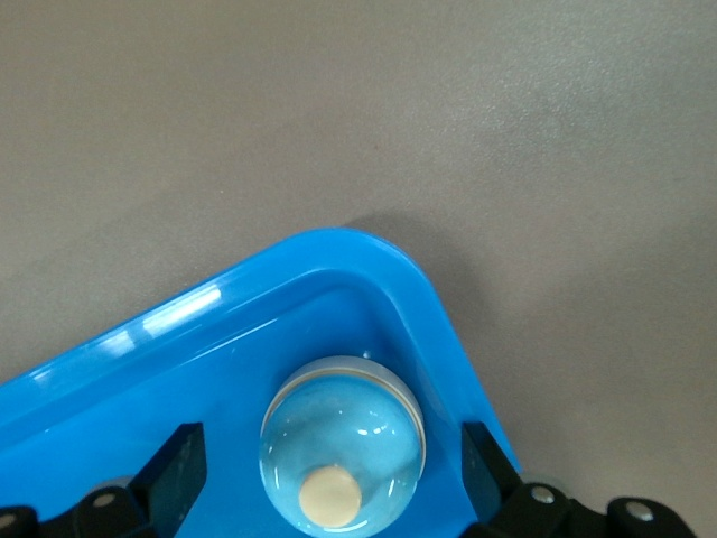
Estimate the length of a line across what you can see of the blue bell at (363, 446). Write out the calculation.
Actual span ≈ 5.9 cm
Opposite edges: (260, 446), (426, 446)
Span in the image = 426 − 260 = 166 px
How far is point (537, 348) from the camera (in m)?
0.170
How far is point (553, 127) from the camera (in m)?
0.160
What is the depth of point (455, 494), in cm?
17.8
